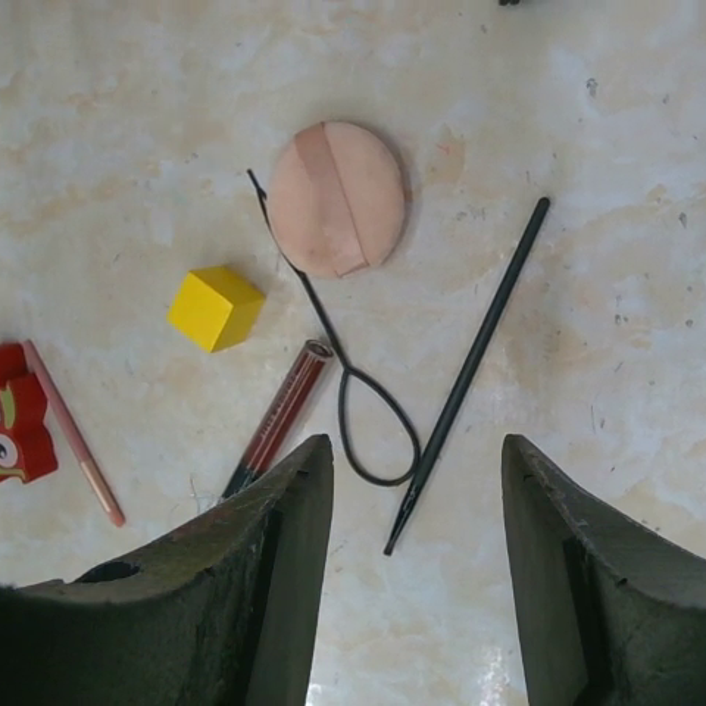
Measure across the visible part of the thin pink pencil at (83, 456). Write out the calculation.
True span ≈ 10.5 cm
Edge pixels: (24, 343), (120, 525)
Apparent span = √((120 - 24)² + (525 - 343)²) = 206 px
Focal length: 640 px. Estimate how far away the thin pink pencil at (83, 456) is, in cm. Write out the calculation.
Depth = focal length × true span / apparent span = 640 × 10.5 / 206 = 32.6 cm
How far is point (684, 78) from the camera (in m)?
0.214
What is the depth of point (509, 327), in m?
0.249
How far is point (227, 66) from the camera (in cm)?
25.9
